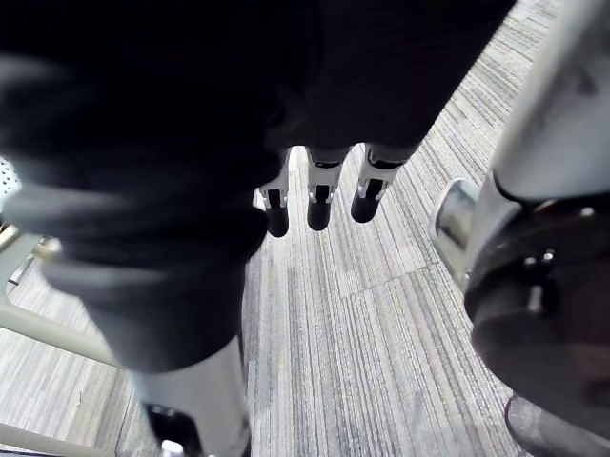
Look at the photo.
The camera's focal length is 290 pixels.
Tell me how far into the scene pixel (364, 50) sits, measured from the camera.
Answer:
5.6 centimetres.
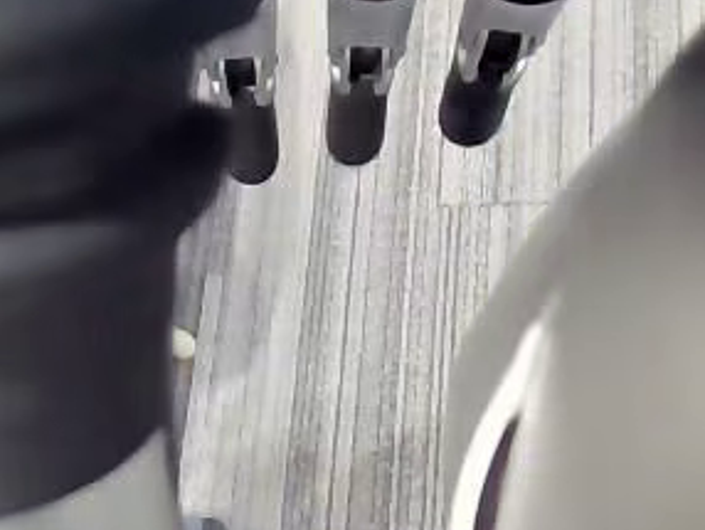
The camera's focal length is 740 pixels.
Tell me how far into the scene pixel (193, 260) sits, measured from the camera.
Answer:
67.1 centimetres.
